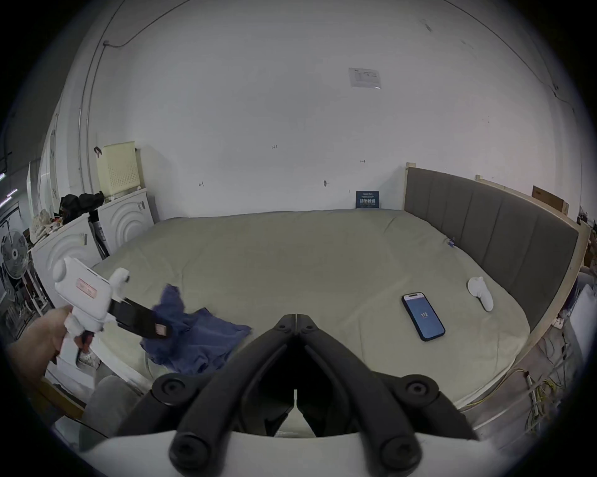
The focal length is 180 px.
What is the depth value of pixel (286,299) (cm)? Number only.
46.7
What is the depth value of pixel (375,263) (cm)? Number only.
57.6
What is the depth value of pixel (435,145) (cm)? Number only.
98.4
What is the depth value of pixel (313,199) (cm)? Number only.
127.2
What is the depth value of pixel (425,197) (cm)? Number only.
83.1
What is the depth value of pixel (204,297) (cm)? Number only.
47.1
